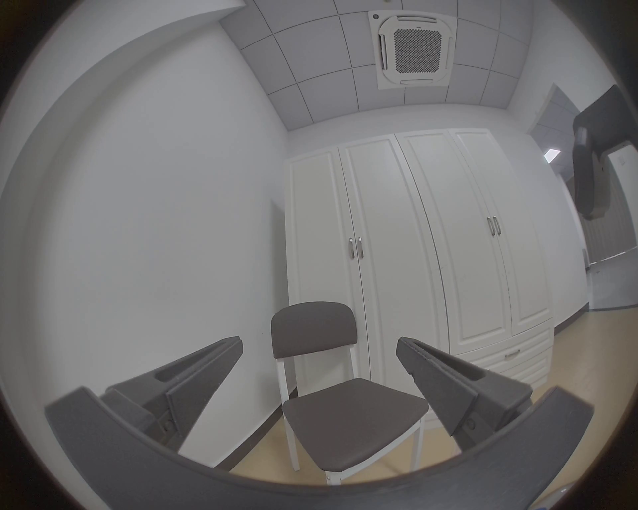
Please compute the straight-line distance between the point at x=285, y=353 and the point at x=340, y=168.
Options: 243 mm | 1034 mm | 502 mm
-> 1034 mm
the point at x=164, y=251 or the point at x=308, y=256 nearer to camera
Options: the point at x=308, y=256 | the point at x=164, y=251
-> the point at x=164, y=251
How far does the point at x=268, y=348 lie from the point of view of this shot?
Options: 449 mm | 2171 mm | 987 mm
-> 987 mm
